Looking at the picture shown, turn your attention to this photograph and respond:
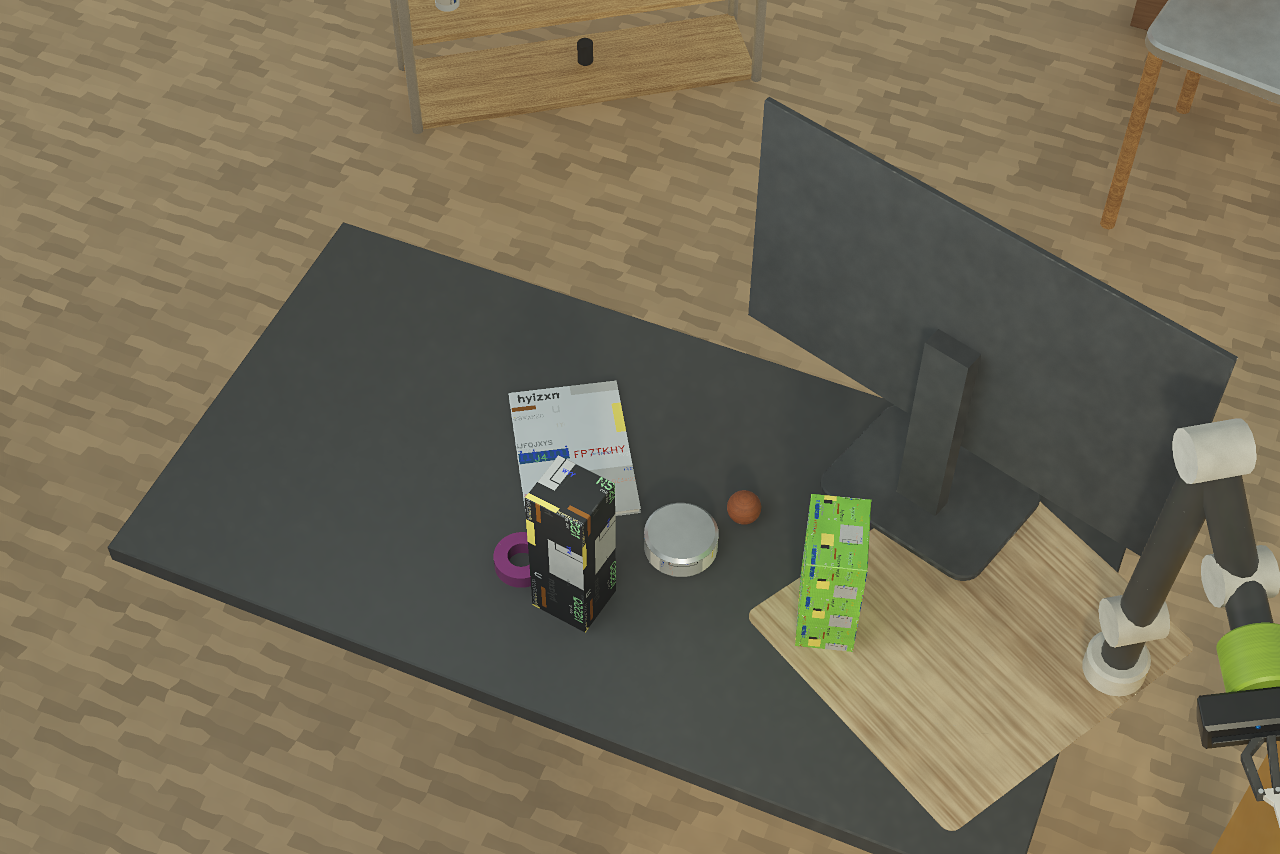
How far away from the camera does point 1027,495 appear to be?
2214mm

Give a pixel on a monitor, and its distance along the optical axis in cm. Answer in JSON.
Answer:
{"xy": [968, 356], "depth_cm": 199.1}

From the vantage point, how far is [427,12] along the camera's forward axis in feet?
11.97

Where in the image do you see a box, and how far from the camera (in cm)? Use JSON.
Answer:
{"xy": [833, 572], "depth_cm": 197.4}

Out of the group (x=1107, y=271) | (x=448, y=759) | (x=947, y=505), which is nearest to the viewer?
(x=947, y=505)

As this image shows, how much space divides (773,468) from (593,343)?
11.47 inches

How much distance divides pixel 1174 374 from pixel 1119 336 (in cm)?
6.4

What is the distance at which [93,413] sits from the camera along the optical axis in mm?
3335

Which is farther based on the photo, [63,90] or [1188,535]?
[63,90]

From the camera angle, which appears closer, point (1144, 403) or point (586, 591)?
point (1144, 403)

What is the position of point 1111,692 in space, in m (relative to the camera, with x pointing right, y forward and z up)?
(0.512, 2.053, -0.289)

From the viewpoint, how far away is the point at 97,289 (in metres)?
3.51

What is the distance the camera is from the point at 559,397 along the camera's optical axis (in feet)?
7.55

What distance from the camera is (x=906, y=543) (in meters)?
2.17

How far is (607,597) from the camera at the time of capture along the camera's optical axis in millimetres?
2124

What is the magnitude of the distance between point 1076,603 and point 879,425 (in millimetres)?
320

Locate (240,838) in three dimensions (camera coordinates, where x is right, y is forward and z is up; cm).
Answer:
(-60.1, 283.9, -61.9)

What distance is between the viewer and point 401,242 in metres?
2.47

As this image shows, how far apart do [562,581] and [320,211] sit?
1.77 m
